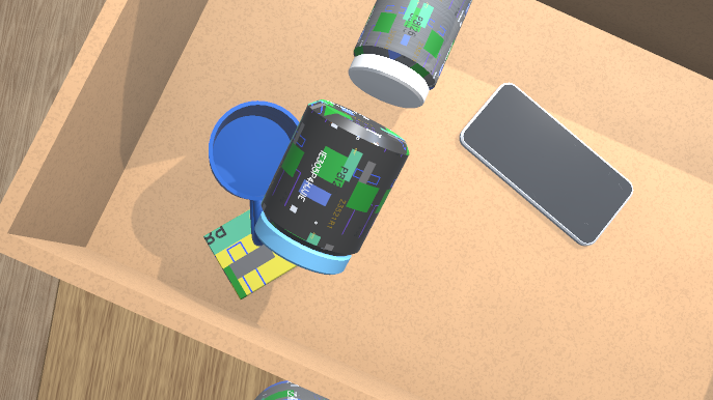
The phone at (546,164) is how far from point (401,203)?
roughly 13.5 cm
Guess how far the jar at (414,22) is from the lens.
roughly 55.1 cm
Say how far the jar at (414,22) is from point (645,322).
roughly 33.5 cm
